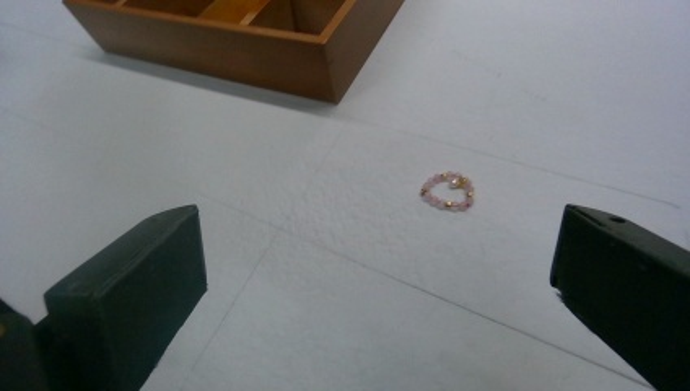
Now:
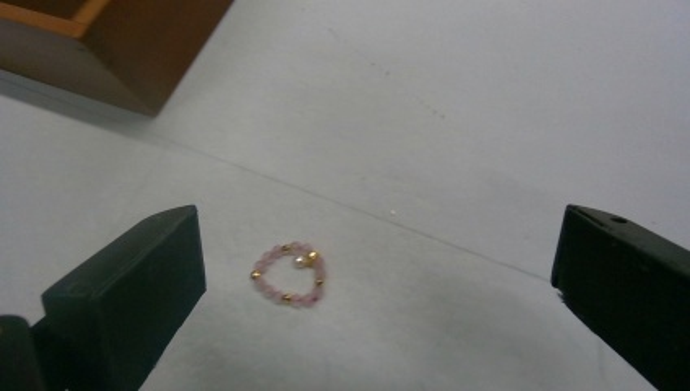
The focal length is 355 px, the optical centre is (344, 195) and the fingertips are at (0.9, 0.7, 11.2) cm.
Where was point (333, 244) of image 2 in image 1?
[475, 174]
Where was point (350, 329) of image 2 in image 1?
[495, 224]
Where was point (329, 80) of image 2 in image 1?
[457, 80]
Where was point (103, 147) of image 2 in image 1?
[303, 122]
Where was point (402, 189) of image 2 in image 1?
[520, 142]
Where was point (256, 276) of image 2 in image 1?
[424, 191]
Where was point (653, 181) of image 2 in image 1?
out of view
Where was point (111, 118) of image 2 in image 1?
[307, 105]
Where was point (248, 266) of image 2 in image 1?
[417, 186]
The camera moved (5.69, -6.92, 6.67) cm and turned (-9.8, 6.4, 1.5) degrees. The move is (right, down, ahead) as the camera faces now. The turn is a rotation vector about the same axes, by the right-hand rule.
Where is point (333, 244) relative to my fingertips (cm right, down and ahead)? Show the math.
Same point in image 1: (475, 174)
Lens distortion: small
With the camera's turn undone = (475, 174) rotated by (9.8, -6.4, -1.5) degrees = (433, 111)
Shift in y = 111 - 244 = -133 px
Pixels from centre = 111 - 195 = -84 px
Depth = (focal length * move down - pixels from centre * move ahead) / shift = (355 * (-6.92) - (-84) * 6.67) / (-133) = (-2456.6 - (-560.28)) / (-133) = -1896.32 / (-133) = 14.3 cm
Right of the camera = (x - centre x) * depth / focal length = (333 - 344) * 14.3 / 355 = -0.4 cm
Down from the camera = (y - centre y) * depth / focal length = (244 - 195) * 14.3 / 355 = 2.0 cm
From the fingertips = (right, down, depth) - fingertips = (-0.4, 2.0, 14.3) - (0.9, 0.7, 11.2) = (-1.3, 1.3, 3.1) cm
Between the fingers? no
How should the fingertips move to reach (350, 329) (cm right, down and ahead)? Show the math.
Same point in image 1: (495, 224)
Lens distortion: small
With the camera's turn undone = (495, 224) rotated by (9.8, -6.4, -1.5) degrees = (450, 160)
Shift in y = 160 - 329 = -169 px
Pixels from centre = 160 - 195 = -35 px
Depth = (focal length * move down - pixels from centre * move ahead) / shift = (355 * (-6.92) - (-35) * 6.67) / (-169) = (-2456.6 - (-233.45)) / (-169) = -2223.15 / (-169) = 13.2 cm
Right of the camera = (x - centre x) * depth / focal length = (350 - 344) * 13.2 / 355 = 0.2 cm
Down from the camera = (y - centre y) * depth / focal length = (329 - 195) * 13.2 / 355 = 5.0 cm
From the fingertips = (right, down, depth) - fingertips = (0.2, 5.0, 13.2) - (0.9, 0.7, 11.2) = (-0.7, 4.3, 2.0) cm
Between the fingers? no
